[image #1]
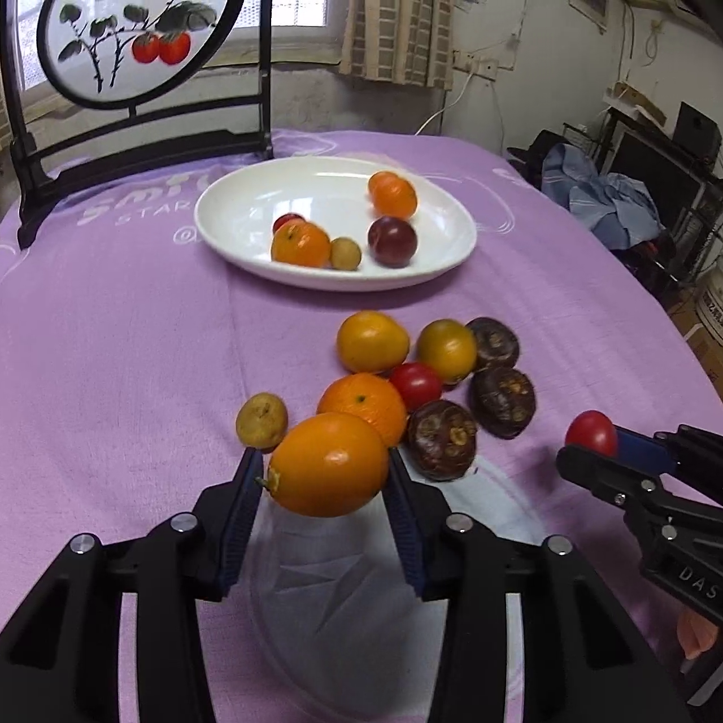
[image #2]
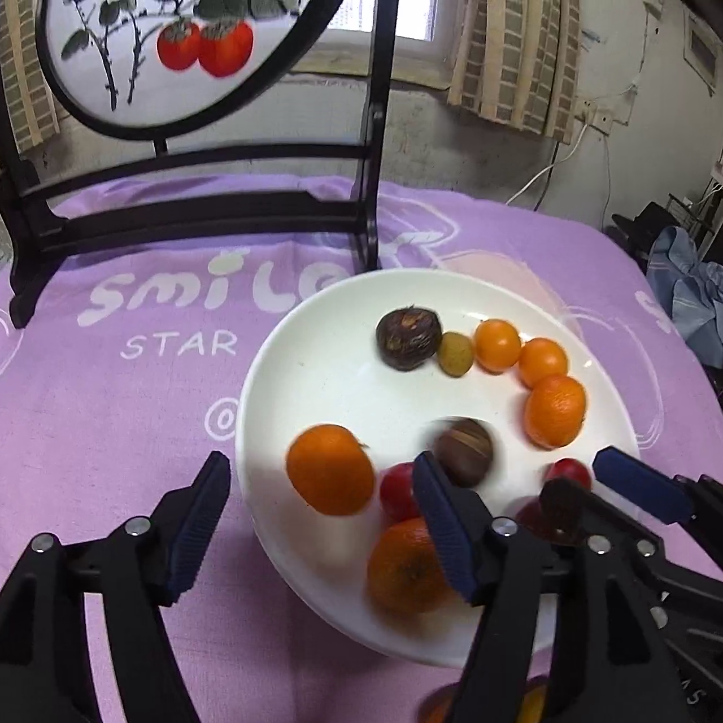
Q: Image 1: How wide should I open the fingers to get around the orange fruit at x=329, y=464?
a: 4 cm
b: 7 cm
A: a
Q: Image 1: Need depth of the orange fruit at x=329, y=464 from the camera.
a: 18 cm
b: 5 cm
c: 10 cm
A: c
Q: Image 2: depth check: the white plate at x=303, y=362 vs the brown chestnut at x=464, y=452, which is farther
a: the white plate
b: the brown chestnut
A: a
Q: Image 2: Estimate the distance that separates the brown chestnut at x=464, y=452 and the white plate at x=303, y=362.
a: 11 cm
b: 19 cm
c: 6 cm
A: a
